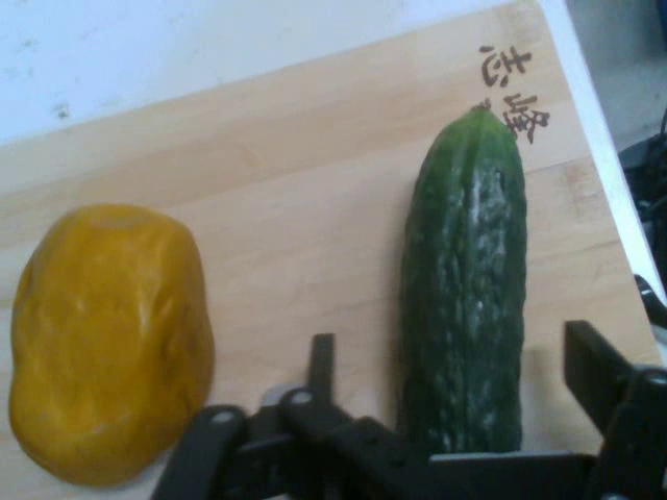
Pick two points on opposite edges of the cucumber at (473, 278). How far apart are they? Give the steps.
Actual size ≈ 3.9 cm
Edges: (400, 277), (525, 280)
Size in the image = √((525 - 400)² + (280 - 277)²) = 125 px
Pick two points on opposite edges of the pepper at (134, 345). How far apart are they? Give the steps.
Actual size ≈ 6.4 cm
Edges: (13, 342), (214, 348)
Size in the image = √((214 - 13)² + (348 - 342)²) = 201 px
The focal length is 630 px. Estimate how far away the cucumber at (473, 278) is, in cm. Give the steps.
Depth = focal length · actual size / size in the image = 630 · 3.9 / 125 = 19.7 cm
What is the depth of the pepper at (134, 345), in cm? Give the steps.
Depth = focal length · actual size / size in the image = 630 · 6.4 / 201 = 20.1 cm
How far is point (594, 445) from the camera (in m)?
0.218
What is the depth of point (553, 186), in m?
0.240
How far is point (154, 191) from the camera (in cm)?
26.1
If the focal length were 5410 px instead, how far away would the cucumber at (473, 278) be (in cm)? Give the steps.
Depth = focal length · actual size / size in the image = 5410 · 3.9 / 125 = 168.8 cm
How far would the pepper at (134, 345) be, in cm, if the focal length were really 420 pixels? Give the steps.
Depth = focal length · actual size / size in the image = 420 · 6.4 / 201 = 13.4 cm
